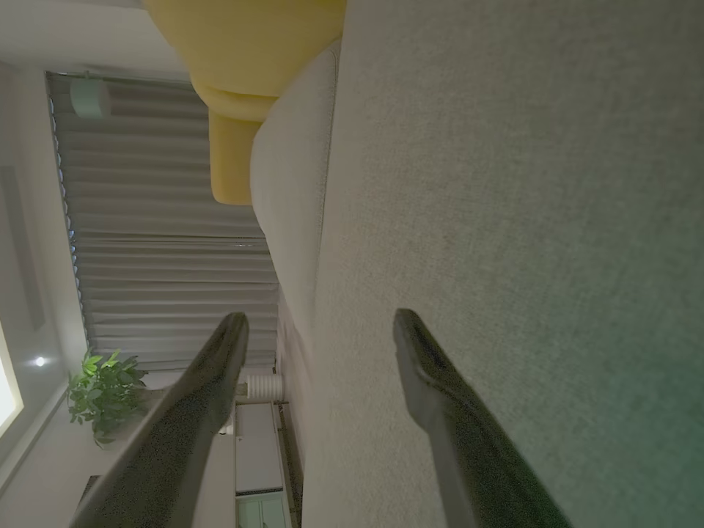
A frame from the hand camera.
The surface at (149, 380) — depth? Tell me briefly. Maybe 357.4 centimetres.
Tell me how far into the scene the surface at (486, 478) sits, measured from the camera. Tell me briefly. Approximately 6.1 centimetres.
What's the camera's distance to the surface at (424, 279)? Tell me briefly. 17.9 centimetres or so.
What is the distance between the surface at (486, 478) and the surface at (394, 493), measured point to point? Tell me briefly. I'd say 16.8 centimetres.
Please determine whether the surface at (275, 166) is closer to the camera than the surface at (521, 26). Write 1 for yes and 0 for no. 0
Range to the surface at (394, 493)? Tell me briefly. Roughly 19.9 centimetres.
